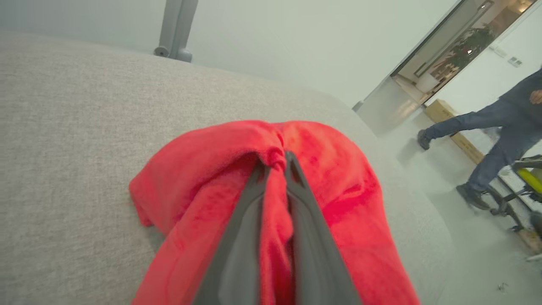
pixel 415,251 further from lens than pixel 208,117 Yep
Pixel 478,102 vs pixel 54,247: is the first one farther from the camera? Yep
For this image, determine the depth of pixel 130,87. 21.9 centimeters
Check whether pixel 107,81 lies at a greater depth than pixel 96,138. Yep
